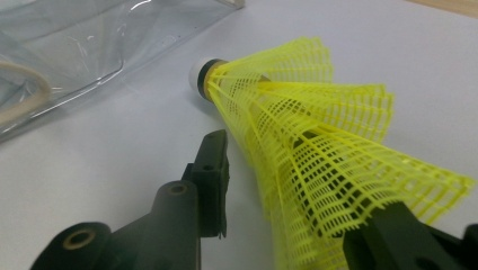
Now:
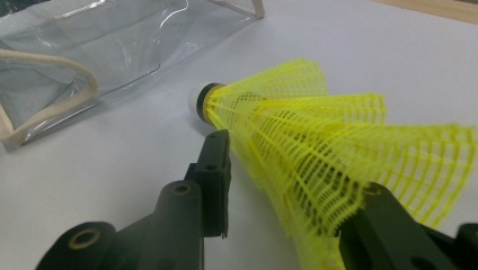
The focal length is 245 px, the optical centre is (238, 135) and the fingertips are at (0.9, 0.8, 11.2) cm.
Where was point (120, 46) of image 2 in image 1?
[74, 44]
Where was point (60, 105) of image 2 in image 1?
[7, 111]
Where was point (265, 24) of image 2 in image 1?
[246, 14]
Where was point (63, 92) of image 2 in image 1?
[15, 94]
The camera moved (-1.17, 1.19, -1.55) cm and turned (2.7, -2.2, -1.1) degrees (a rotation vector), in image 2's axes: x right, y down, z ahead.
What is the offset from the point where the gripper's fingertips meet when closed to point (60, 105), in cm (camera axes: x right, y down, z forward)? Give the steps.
Same point in image 1: (7, 111)
Lens distortion: small
With the camera's turn undone = (7, 111) rotated by (-2.7, 2.2, 1.1) degrees = (25, 119)
Disparity in x = 25 - 60 = -35 px
Pixels from centre = 25 - 238 = -213 px
Depth = (focal length * move right - pixels from centre * move ahead) / disparity = (245 * (-1.17) - (-213) * (-1.55)) / (-35) = (-286.65 - 330.15) / (-35) = -616.8 / (-35) = 17.6 cm
Right of the camera = (x - centre x) * depth / focal length = (60 - 238) * 17.6 / 245 = -12.8 cm
Down from the camera = (y - centre y) * depth / focal length = (105 - 135) * 17.6 / 245 = -2.2 cm
From the fingertips = (right, down, depth) - fingertips = (-12.8, -2.2, 17.6) - (0.9, 0.8, 11.2) = (-13.7, -3.0, 6.4) cm
Would closing now pinch that exact spot? no
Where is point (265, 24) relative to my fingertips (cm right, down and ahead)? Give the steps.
Same point in image 1: (246, 14)
Lens distortion: small
With the camera's turn undone = (246, 14) rotated by (-2.7, 2.2, 1.1) degrees = (257, 28)
Disparity in x = 257 - 265 = -8 px, too small to triangulate
Depth ≈ 24.7 cm
Right of the camera = (x - centre x) * depth / focal length = (265 - 238) * 24.7 / 245 = 2.7 cm
Down from the camera = (y - centre y) * depth / focal length = (24 - 135) * 24.7 / 245 = -11.2 cm
From the fingertips = (right, down, depth) - fingertips = (2.7, -11.2, 24.7) - (0.9, 0.8, 11.2) = (1.8, -12.0, 13.5) cm
Would closing now pinch that exact spot? no
